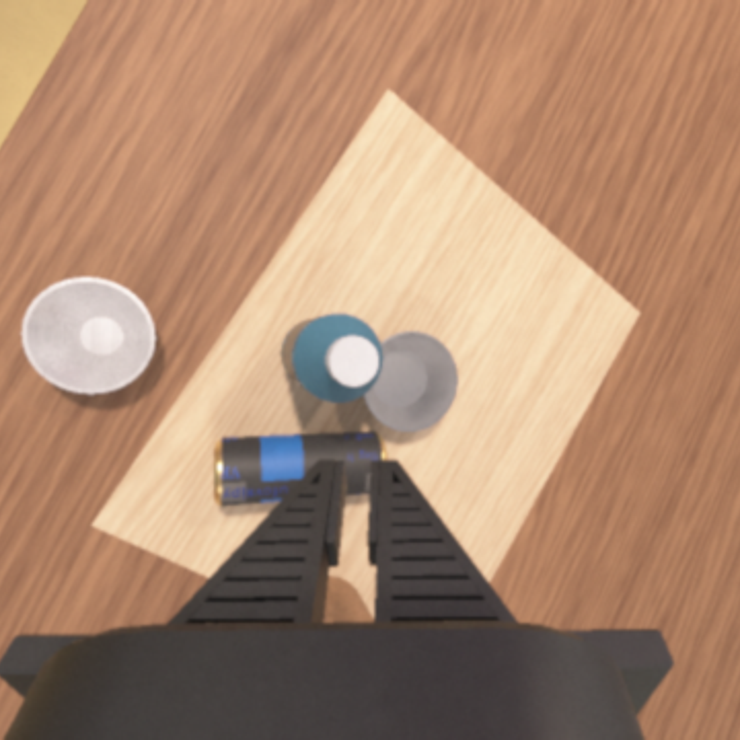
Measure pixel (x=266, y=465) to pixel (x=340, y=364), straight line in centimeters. 13
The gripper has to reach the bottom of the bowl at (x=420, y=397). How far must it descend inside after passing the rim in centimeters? 3
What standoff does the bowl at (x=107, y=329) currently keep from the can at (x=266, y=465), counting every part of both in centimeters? 7
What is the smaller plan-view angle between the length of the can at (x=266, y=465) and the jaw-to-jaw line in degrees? 2
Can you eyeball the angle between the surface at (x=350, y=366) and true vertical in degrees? 90
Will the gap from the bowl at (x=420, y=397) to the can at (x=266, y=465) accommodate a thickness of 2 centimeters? no
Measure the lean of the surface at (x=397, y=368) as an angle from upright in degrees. 90
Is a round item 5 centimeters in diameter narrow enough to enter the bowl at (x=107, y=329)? yes
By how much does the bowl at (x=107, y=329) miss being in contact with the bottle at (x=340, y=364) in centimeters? 9
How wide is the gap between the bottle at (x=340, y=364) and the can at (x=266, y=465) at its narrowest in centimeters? 3
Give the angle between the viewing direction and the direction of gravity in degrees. 16
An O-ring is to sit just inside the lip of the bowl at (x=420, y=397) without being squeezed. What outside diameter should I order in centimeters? 8
